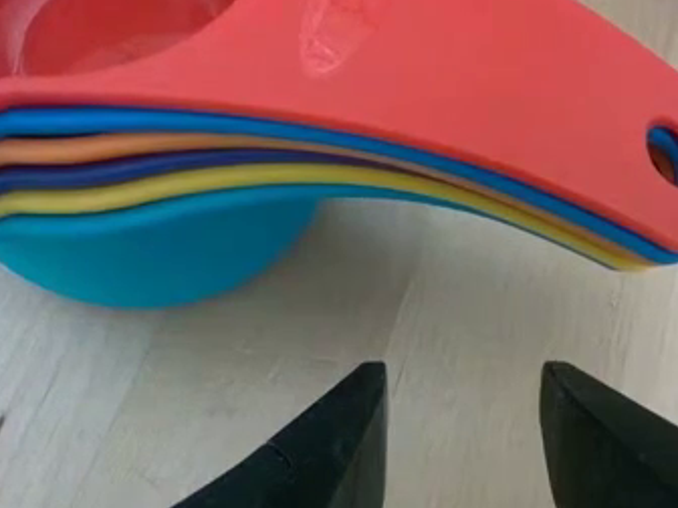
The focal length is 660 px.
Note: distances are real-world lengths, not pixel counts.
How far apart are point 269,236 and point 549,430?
2.63 inches

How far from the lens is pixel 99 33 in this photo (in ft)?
0.35

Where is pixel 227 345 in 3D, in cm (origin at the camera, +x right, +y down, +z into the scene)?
(-2.4, 2.0, 14.2)

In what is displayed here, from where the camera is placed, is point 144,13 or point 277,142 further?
point 144,13

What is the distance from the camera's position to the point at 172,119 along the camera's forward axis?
83 mm

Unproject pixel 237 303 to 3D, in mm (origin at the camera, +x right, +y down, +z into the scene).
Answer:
(-22, 11, 146)

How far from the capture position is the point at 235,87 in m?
0.08

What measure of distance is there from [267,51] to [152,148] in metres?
0.02

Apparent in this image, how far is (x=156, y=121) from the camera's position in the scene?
0.08m

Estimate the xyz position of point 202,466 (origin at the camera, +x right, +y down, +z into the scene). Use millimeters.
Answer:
(-27, 43, 132)

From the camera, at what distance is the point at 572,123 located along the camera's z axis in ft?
0.30

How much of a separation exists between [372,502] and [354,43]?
2.39 inches

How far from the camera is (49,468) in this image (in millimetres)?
132

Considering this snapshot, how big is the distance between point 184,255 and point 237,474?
65 mm

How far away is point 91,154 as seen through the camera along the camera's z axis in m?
0.09

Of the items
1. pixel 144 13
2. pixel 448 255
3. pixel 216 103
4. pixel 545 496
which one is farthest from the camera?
pixel 448 255

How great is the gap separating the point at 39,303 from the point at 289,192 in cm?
8.0

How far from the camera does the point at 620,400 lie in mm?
86

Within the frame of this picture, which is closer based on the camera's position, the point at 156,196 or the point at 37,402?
the point at 156,196

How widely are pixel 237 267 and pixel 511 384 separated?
0.06 m

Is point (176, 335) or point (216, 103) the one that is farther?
point (176, 335)

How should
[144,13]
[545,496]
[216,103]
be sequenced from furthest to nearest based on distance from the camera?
1. [545,496]
2. [144,13]
3. [216,103]

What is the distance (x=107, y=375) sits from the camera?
0.458 ft
